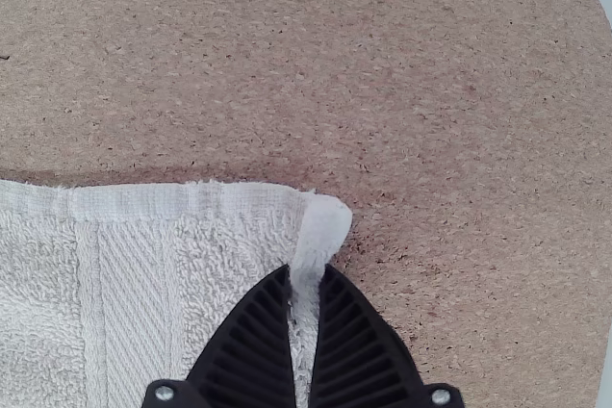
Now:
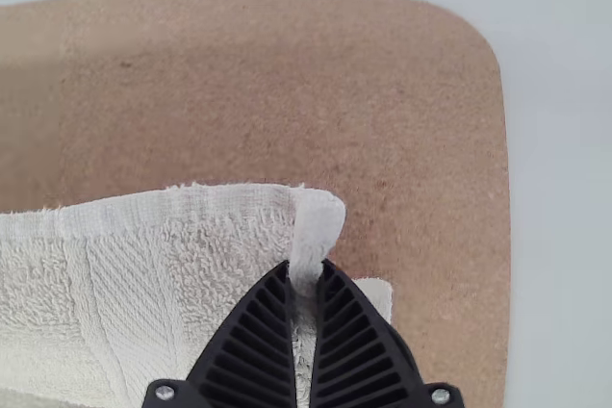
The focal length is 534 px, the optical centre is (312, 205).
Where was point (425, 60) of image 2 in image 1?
[506, 30]
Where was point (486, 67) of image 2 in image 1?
[595, 48]
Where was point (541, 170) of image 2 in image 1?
out of view
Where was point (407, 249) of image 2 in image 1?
[465, 373]
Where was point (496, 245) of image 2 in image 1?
[587, 349]
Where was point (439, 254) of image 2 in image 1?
[510, 374]
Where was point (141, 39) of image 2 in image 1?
[23, 14]
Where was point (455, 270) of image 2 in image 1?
[529, 393]
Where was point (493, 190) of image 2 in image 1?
[596, 264]
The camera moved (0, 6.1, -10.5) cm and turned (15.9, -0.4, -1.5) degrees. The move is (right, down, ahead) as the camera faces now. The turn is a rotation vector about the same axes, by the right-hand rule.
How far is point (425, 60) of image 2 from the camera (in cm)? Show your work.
In image 1: (506, 30)
Lens distortion: too large to triangulate
Depth by eye ≈ 24.2 cm
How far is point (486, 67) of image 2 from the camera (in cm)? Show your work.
In image 1: (595, 48)
Lens distortion: too large to triangulate
Depth by eye ≈ 24.2 cm
